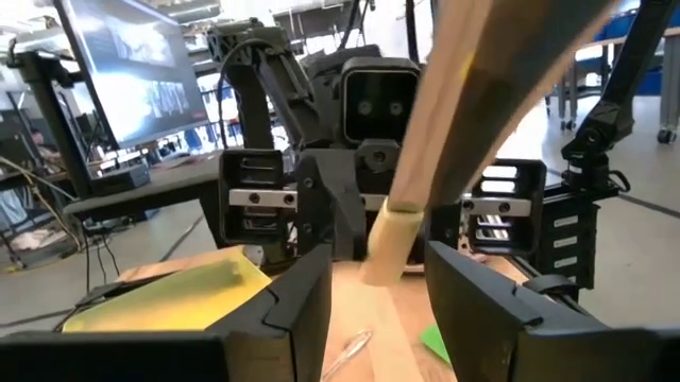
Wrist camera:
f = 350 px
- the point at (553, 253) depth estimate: 0.677 m
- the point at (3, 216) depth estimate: 3.922 m
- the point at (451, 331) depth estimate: 0.087 m
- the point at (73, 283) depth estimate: 3.087 m
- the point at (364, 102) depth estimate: 0.203 m
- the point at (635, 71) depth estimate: 0.586 m
